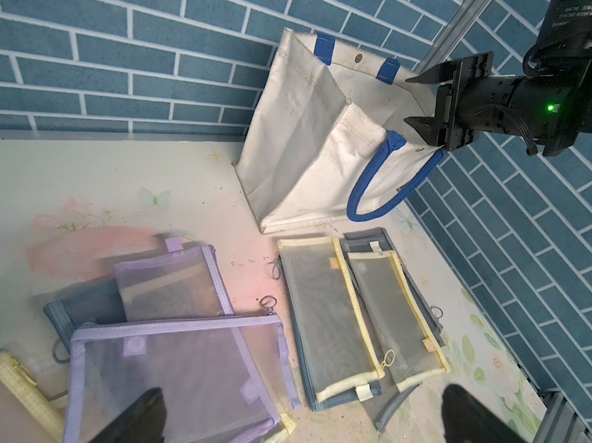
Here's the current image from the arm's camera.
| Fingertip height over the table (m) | 0.282 |
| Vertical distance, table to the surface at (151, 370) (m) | 0.020 |
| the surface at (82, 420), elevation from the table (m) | 0.018 |
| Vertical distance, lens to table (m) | 0.377 |
